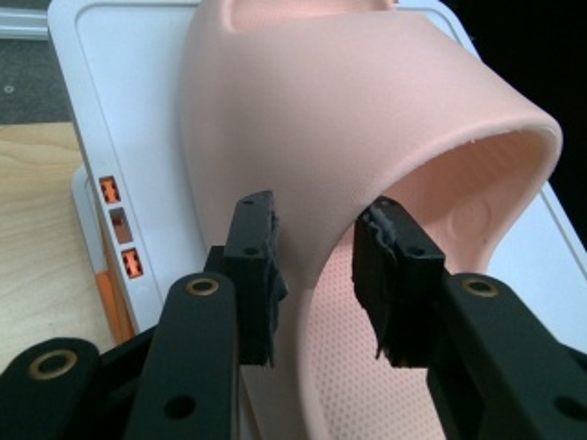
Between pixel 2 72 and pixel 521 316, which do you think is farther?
pixel 2 72

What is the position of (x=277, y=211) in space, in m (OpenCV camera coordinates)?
(-0.004, -0.002, 0.101)

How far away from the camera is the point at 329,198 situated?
93 millimetres

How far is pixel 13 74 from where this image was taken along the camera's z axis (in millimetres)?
947

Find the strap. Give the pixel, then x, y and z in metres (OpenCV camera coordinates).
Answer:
(318, 228), at (0.006, 0.002, 0.093)

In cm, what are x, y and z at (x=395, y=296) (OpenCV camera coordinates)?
(2.0, 1.5, 8.1)

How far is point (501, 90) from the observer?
0.104 meters

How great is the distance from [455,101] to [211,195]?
0.075 metres

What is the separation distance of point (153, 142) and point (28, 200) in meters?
0.188

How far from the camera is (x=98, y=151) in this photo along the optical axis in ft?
0.449

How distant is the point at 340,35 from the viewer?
120 mm

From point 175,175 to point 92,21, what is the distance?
0.074m

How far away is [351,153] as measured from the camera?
0.306 feet

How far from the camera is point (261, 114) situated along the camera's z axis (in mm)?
113

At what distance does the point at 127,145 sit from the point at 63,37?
49 mm

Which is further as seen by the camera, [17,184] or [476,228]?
[17,184]

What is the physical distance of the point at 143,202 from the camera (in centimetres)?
13.8

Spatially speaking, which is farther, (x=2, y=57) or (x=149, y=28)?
(x=2, y=57)
